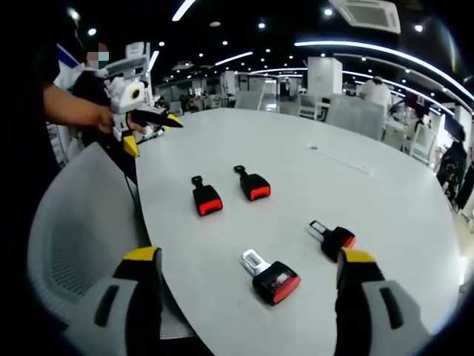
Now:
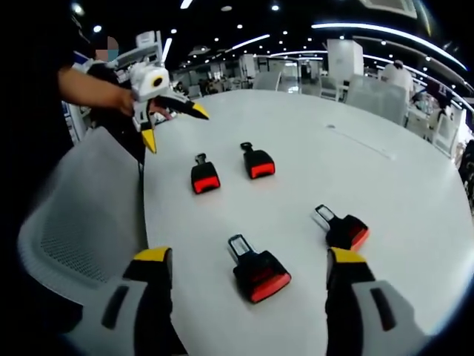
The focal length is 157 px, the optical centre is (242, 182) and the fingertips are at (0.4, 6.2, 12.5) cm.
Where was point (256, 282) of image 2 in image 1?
[274, 287]
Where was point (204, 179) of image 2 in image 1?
[207, 202]
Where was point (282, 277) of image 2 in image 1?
[294, 279]
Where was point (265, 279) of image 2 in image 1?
[281, 283]
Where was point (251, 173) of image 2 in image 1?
[250, 196]
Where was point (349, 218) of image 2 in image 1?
[338, 229]
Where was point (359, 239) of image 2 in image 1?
[347, 246]
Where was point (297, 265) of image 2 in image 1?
[302, 271]
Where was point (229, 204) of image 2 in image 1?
[233, 225]
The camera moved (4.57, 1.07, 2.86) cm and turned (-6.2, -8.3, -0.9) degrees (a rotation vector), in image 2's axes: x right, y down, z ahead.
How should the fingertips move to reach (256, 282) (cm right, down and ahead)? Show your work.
Match in image 1: (274, 287)
Lens distortion: too large to triangulate
Estimated depth ≈ 13.1 cm
Right of the camera ≈ 1.4 cm
Down from the camera ≈ 9.9 cm
Offset = (right, down, depth) - fingertips = (1.4, 9.9, 13.1) - (0.4, 6.2, 12.5) = (1.0, 3.7, 0.6) cm
Would the fingertips close on that exact spot? no
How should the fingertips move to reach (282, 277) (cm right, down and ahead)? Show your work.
Match in image 1: (294, 279)
Lens distortion: too large to triangulate
Estimated depth ≈ 13.3 cm
Right of the camera ≈ 4.1 cm
Down from the camera ≈ 9.5 cm
Offset = (right, down, depth) - fingertips = (4.1, 9.5, 13.3) - (0.4, 6.2, 12.5) = (3.7, 3.3, 0.8) cm
Would the fingertips close on that exact spot? no
